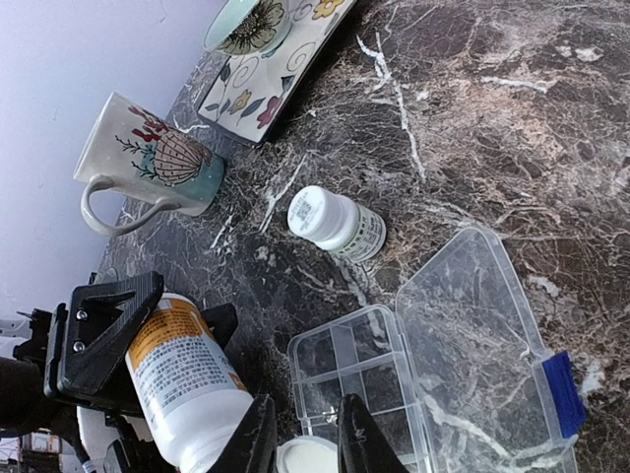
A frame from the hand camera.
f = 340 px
As a diptych made by cutting this image in two, which panel shows the shell-patterned mug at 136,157, right or left?
left
If two balls were rolled at equal speed straight from the camera, one to the shell-patterned mug and one to the small white-capped bottle at 340,226, which object would be hit first, the small white-capped bottle at 340,226 or the shell-patterned mug?
the small white-capped bottle
Seen from the camera, to align the gripper with the shell-patterned mug, should I move the gripper right or left?
left
Of the white labelled pill bottle at 193,396 and the small white-capped bottle at 340,226, how many sit further left in the photo than the small white-capped bottle at 340,226: none or one?
one
On a slide of this picture viewed from its reverse side, which way from the small white-capped bottle at 340,226 is the white labelled pill bottle at 193,396, left or right?
right
Does reaching the shell-patterned mug with the camera take a longer move than reaching the small white-capped bottle at 340,226?
yes
